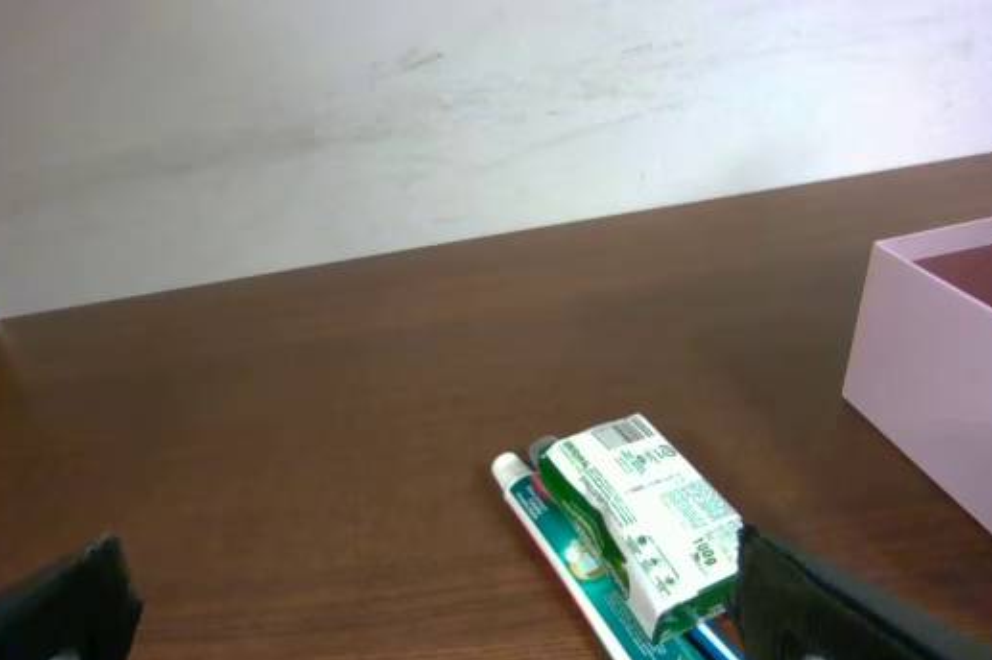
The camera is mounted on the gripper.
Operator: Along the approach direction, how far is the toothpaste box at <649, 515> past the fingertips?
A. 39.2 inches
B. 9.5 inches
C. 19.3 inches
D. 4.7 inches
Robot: D.
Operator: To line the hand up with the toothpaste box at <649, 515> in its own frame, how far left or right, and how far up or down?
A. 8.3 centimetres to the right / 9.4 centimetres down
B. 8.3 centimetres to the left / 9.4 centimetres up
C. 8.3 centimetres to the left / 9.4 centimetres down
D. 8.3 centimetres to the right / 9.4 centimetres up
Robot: A.
